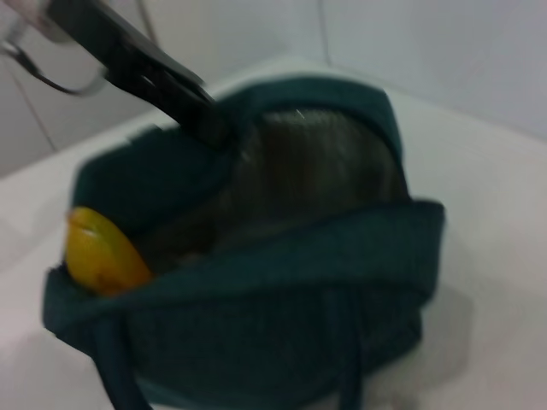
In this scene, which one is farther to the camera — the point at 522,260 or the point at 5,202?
the point at 5,202

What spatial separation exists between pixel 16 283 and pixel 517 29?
21.58 inches

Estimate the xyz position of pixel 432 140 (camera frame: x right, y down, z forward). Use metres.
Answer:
(0.167, -0.072, 0.568)

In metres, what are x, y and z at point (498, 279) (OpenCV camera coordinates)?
(0.173, 0.058, 0.411)

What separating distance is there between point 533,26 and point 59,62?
1.181m

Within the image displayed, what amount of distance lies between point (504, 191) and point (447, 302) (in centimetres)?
14.5

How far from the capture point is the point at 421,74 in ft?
1.977

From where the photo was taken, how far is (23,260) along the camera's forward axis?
22.18 inches

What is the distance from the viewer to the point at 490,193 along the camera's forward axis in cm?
49.0

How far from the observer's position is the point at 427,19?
21.70 inches

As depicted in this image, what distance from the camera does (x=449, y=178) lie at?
521 millimetres

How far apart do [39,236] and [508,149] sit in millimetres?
510

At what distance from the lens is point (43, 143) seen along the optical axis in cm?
147.4

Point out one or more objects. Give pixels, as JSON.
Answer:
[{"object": "bag", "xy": [283, 283]}]

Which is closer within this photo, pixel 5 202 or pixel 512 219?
pixel 512 219

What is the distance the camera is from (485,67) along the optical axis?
0.526 m

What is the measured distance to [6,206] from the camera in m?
0.648
